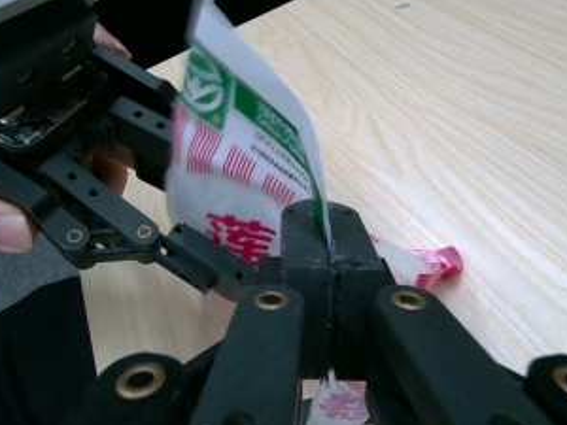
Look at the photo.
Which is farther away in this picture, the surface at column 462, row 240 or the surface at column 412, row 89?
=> The surface at column 412, row 89
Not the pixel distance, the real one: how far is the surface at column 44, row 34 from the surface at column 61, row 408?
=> Approx. 305 mm
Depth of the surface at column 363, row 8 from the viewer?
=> Approx. 431 mm
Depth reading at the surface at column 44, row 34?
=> Approx. 118 mm
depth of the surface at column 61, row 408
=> Approx. 318 mm
